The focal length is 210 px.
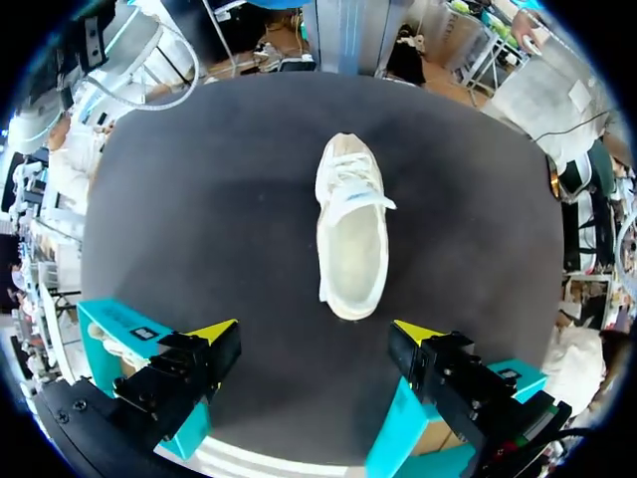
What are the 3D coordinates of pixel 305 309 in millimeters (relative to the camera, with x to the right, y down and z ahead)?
(-19, 110, 345)

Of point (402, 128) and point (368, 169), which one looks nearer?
point (368, 169)

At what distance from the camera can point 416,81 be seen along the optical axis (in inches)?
43.93

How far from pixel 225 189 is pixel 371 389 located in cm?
47.9

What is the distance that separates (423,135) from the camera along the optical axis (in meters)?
0.36

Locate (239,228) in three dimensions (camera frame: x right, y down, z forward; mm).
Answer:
(-139, -28, 363)

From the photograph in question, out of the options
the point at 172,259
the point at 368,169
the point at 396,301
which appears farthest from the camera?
the point at 172,259

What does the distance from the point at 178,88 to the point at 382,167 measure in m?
2.00

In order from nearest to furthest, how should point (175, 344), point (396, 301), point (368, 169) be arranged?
point (175, 344) → point (368, 169) → point (396, 301)

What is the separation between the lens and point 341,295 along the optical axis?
25.1 centimetres

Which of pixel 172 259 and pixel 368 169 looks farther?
pixel 172 259

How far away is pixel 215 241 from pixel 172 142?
0.994ft

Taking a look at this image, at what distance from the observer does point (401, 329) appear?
0.298ft

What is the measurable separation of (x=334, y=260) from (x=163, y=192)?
416 millimetres

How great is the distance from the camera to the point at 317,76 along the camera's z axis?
38.3cm

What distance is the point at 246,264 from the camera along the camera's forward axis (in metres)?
0.36

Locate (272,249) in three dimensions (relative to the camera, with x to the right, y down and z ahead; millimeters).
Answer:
(-76, 9, 356)

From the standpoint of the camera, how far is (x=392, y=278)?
339 mm

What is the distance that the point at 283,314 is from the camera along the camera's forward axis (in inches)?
13.65

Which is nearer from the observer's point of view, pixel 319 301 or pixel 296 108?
pixel 319 301

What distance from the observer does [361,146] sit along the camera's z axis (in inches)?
11.66

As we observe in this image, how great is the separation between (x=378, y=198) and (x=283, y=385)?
0.37 meters

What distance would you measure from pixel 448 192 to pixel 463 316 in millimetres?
244
